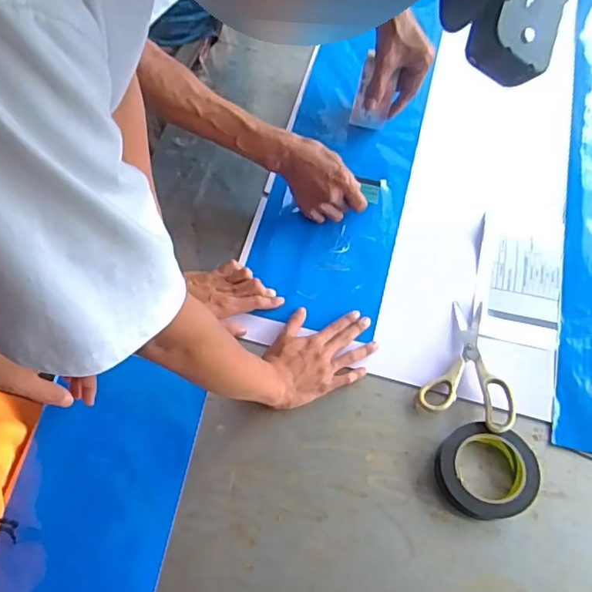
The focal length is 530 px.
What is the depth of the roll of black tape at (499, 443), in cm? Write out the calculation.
Edge pixels: (433, 471), (540, 471)
Real size across the view ≈ 12.7 cm
Apparent size = 540 − 433 = 107 px
Depth = focal length × real size / apparent size = 530 × 12.7 / 107 = 62.9 cm
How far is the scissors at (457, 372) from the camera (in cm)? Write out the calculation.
Edge pixels: (455, 302), (502, 433)
Real size across the view ≈ 17.8 cm
Apparent size = √((502 − 455)² + (433 − 302)²) = 139 px
Depth = focal length × real size / apparent size = 530 × 17.8 / 139 = 67.9 cm
